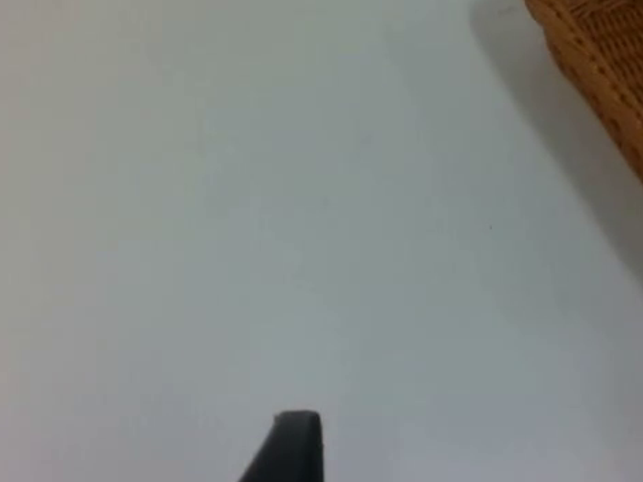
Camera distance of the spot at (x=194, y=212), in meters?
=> 0.505 m
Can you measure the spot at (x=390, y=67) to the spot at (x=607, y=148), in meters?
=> 0.154 m
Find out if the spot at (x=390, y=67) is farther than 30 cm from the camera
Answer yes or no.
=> yes
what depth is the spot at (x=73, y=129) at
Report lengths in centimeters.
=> 55.9 cm
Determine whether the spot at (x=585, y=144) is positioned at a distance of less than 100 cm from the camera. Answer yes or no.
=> yes
